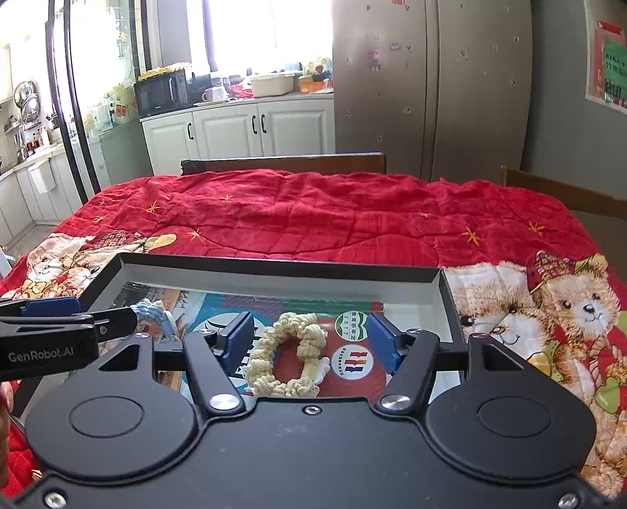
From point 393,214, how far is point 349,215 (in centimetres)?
6.0

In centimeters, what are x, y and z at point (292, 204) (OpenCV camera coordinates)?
(-2.5, -5.6, 39.1)

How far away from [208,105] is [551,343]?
1.877 metres

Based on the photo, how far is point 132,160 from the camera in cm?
182.8

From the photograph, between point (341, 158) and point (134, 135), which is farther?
point (134, 135)

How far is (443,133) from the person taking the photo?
3.647 ft

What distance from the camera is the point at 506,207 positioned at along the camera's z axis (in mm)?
374

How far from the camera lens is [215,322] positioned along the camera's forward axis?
0.753 ft

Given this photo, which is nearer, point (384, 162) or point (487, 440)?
point (487, 440)

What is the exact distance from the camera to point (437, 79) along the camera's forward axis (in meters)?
0.987

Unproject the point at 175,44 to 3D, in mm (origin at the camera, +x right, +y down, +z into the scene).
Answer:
(-1035, -1544, 1653)

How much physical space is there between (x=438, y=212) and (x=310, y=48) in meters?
1.840

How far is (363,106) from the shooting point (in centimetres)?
112.5

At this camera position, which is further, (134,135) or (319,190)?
(134,135)

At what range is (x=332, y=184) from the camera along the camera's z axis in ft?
1.429

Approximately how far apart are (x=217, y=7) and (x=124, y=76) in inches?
33.81

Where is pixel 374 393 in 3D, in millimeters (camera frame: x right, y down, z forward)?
(42, 98, 173)

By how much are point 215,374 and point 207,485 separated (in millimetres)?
35

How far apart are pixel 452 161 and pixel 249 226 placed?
44.45 inches

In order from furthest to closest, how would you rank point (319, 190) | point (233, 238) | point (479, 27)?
point (479, 27), point (319, 190), point (233, 238)

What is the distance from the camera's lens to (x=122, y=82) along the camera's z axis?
1.543 meters

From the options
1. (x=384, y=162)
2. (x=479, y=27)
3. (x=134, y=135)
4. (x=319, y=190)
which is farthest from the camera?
(x=134, y=135)

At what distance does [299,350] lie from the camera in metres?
0.187
